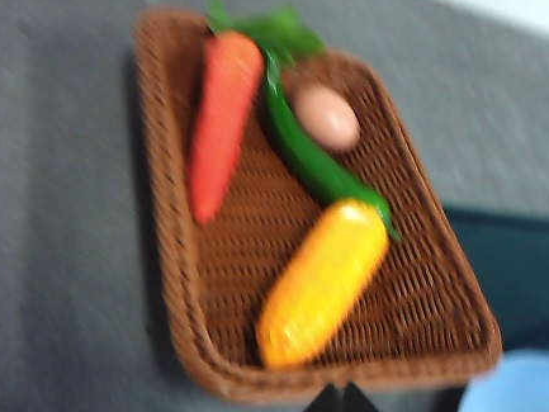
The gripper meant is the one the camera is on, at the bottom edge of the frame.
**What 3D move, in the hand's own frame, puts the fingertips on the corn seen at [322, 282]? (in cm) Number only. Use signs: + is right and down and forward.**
-1.2, 5.7, 20.2

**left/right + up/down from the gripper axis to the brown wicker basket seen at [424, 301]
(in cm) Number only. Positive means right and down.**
5.4, 8.9

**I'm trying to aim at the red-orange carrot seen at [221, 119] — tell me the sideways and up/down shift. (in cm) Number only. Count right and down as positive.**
-8.1, -2.5

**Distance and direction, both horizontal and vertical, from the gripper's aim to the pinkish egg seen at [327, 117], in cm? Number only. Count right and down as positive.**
-1.2, -1.9

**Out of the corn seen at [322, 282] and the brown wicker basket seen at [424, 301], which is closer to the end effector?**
corn

